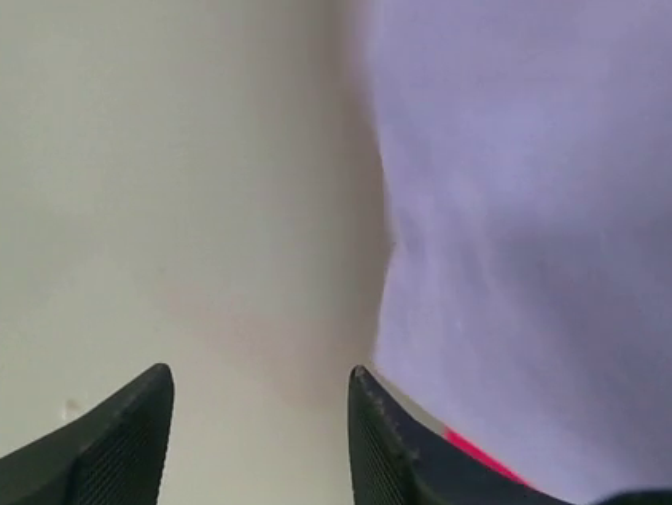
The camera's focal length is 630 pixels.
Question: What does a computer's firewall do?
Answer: It filters network traffic to block unwanted connections.

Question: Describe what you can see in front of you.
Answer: A pale, light-coloured surface fills the left side of the view, and a piece of lavender fabric covers much of the right. My two dark, ridged gripper fingers reach in from the bottom. A thin strip of bright red or pink shows along the lower edge of the fabric.

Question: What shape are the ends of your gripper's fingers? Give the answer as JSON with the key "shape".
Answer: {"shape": "tapered, narrowing to blunt tips"}

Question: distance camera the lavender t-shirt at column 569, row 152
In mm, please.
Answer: Approx. 182 mm.

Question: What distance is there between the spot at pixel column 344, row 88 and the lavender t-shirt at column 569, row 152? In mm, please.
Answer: Approx. 95 mm.

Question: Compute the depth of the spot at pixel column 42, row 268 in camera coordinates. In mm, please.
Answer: Approx. 189 mm.

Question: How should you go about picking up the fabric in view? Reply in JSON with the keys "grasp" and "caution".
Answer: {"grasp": "pinch a fold or the near edge of the fabric between the two fingers, then lift slowly", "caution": "avoid pressing hard into the surface underneath or dragging the cloth"}

